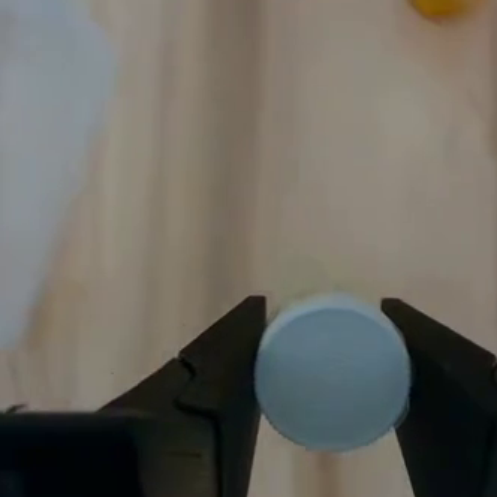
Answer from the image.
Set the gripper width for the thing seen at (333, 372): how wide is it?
About 26 mm.

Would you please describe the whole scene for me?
Two dark gripper fingers reach in from the bottom of the view, with a round, pale bluish-white object between them. Behind them is a blurry, light wood-like surface. A whitish shape lies along the left side, and a small part of something yellow-orange shows at the top right.

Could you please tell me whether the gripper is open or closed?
The gripper's fingers are partly open, with a round, pale-topped object between them.

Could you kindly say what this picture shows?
It shows a close view of a dark gripper with a round, pale-topped object between its fingers, above a light wood-like surface.

